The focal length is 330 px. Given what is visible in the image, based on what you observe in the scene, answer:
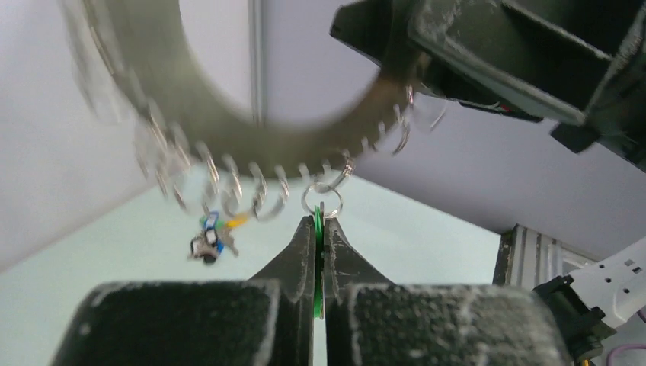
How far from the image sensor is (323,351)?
0.342 feet

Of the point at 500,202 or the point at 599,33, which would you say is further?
the point at 500,202

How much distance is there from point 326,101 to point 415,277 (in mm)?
478

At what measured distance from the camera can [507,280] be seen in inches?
24.00

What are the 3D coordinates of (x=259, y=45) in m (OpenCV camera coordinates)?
(-0.168, -0.351, 0.831)

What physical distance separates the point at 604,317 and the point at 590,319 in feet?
0.046

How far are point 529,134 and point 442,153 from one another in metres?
0.174

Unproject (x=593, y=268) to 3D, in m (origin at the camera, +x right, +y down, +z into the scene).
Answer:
(0.331, 0.105, 0.400)

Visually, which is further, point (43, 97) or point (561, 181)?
point (561, 181)

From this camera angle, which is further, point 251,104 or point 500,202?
point 251,104

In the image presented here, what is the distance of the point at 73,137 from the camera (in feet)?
1.783

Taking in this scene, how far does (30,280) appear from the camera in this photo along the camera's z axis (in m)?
0.512

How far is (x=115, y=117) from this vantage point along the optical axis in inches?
23.40

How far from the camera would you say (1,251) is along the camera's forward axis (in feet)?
1.679

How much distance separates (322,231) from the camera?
0.123 metres

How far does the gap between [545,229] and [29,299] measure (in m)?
0.959

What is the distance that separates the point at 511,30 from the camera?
116mm

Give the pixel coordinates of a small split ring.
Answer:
(321, 200)
